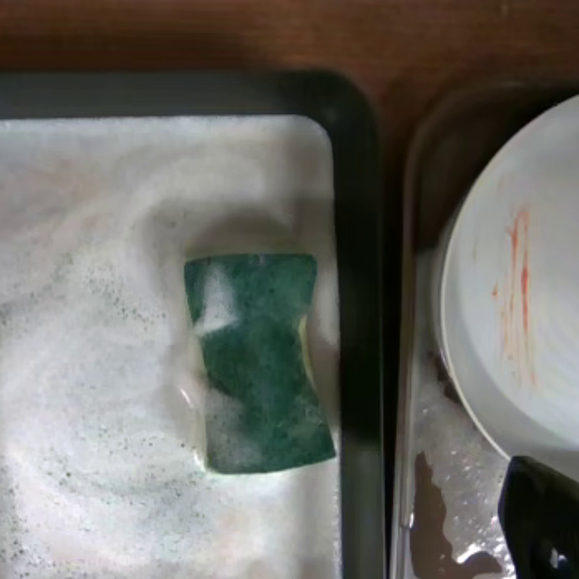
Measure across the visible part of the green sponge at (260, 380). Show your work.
Physical size ≈ 8.8 cm
Endpoints: (248, 256), (269, 470)
Size in pixels = √((269 - 248)² + (470 - 256)²) = 215 px
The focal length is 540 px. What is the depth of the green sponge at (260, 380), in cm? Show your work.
Distance = focal length · physical size / size in pixels = 540 · 8.8 / 215 = 22.1 cm
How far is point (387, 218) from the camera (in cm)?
24.7
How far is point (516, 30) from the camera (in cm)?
25.0
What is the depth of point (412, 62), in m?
0.247
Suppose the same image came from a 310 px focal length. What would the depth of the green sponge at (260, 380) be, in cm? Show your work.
Distance = focal length · physical size / size in pixels = 310 · 8.8 / 215 = 12.7 cm
